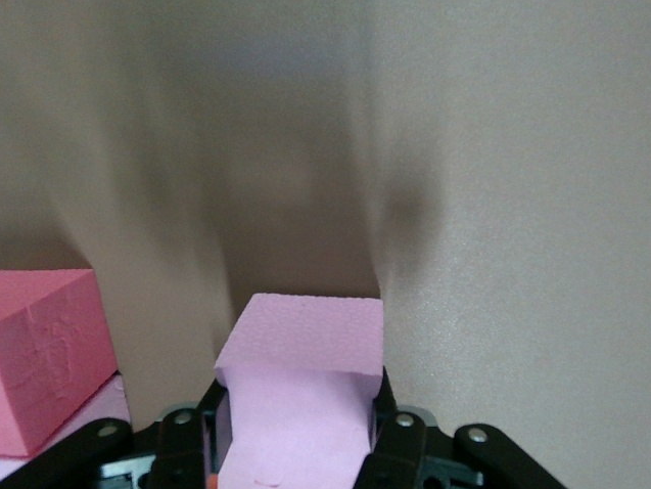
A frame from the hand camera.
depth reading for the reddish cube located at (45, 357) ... 16.9 centimetres.
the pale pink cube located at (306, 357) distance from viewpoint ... 13.3 centimetres.
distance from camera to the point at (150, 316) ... 20.3 centimetres.
